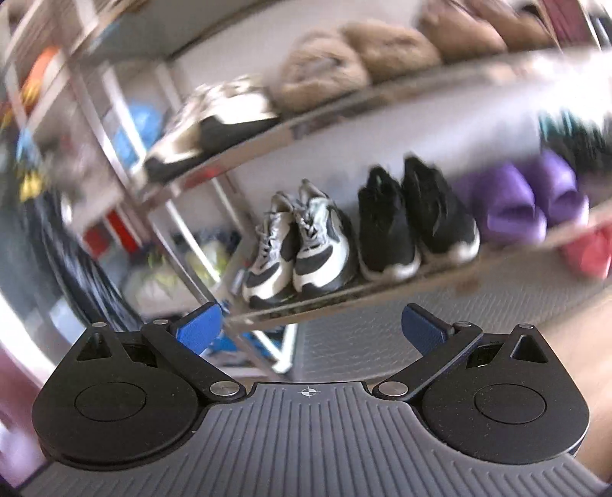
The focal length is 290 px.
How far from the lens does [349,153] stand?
0.583 m

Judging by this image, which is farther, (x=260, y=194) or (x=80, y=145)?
(x=260, y=194)

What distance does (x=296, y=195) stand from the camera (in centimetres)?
64.3

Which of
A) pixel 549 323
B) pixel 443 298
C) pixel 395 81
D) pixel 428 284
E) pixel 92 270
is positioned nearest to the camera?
pixel 395 81

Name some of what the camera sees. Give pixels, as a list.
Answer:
- red-pink shoe (587,252)

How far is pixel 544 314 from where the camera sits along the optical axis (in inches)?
17.57

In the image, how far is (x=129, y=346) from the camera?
7.9cm

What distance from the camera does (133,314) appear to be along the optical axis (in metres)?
0.563

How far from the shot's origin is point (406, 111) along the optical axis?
52.3cm

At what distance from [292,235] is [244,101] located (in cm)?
24.6

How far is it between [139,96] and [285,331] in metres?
0.676

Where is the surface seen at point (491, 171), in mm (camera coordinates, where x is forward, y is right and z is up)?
(377, 286, 111)

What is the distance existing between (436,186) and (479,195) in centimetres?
7.3

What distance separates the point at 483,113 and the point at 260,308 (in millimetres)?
605

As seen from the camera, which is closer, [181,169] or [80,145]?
[181,169]

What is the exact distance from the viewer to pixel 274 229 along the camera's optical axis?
1.614 ft

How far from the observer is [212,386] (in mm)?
61

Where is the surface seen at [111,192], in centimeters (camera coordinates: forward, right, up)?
(45.6, -39.1, 9.6)
